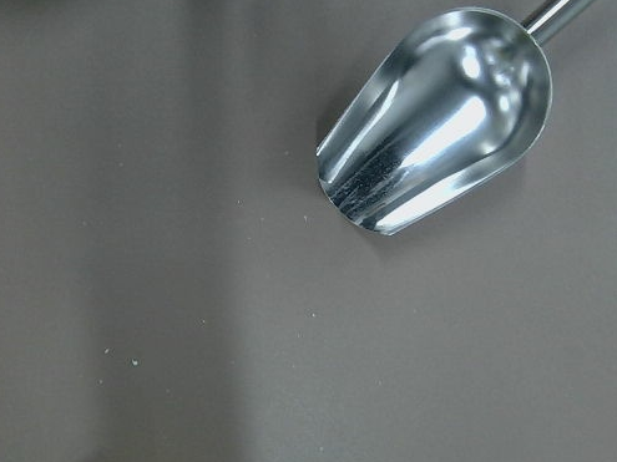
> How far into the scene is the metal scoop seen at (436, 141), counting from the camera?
Around 34.6 cm.
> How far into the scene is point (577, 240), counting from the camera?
Around 37.0 cm.
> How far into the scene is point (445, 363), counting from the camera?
Around 37.3 cm.
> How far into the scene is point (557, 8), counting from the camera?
Around 32.1 cm.
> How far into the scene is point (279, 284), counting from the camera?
Around 37.2 cm.
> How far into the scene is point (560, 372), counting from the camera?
Around 37.2 cm.
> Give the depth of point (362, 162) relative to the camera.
Around 35.2 cm.
